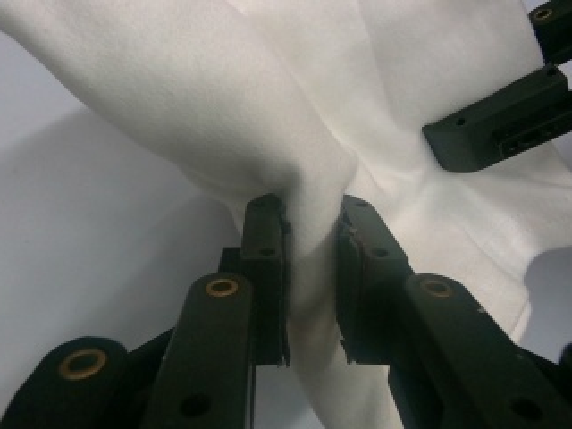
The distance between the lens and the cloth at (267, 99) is 8.9 centimeters.
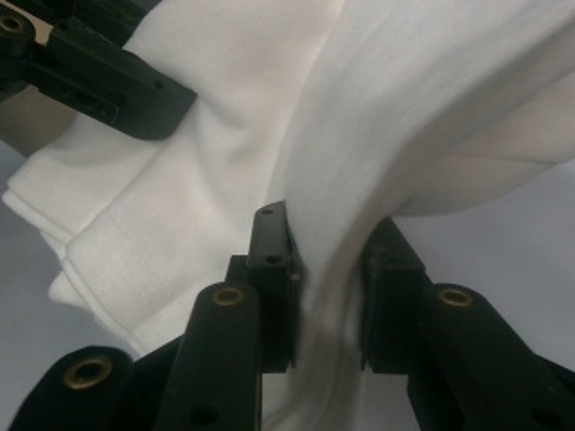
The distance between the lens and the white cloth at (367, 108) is 7.9 centimeters.
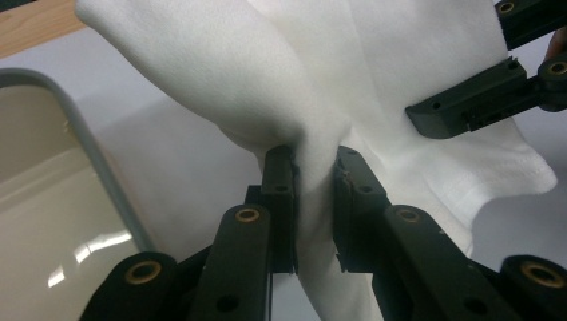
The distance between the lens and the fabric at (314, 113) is 8.9 centimeters.
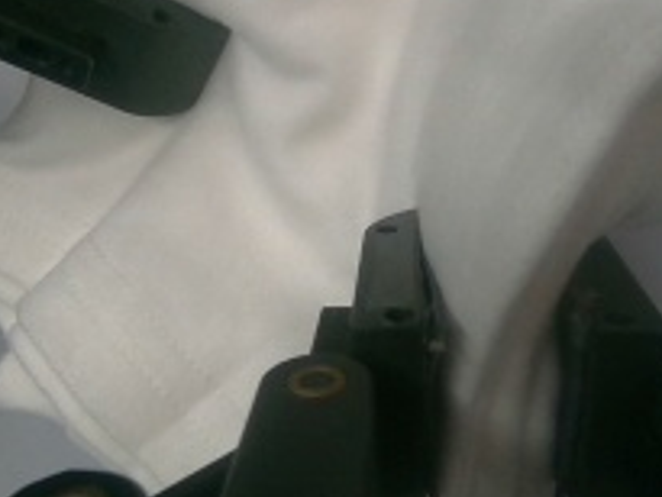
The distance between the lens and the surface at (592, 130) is 7.0 centimeters.
